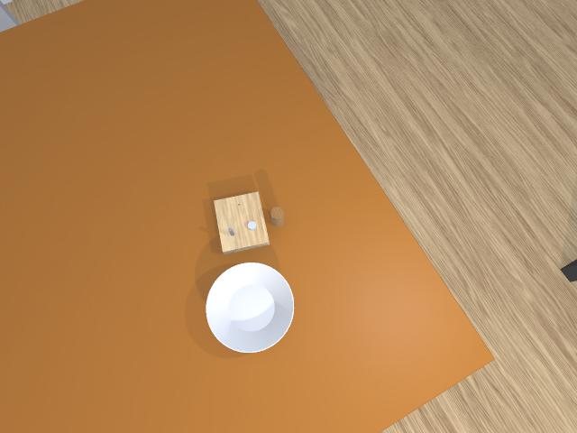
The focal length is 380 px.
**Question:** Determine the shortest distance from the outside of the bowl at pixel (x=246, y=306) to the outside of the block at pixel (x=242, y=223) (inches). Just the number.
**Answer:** 1.5

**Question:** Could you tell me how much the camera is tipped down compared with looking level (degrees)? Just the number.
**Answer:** 72

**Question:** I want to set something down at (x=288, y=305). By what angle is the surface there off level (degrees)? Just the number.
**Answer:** 44

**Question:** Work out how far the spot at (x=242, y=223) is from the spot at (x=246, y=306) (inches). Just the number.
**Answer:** 6.4

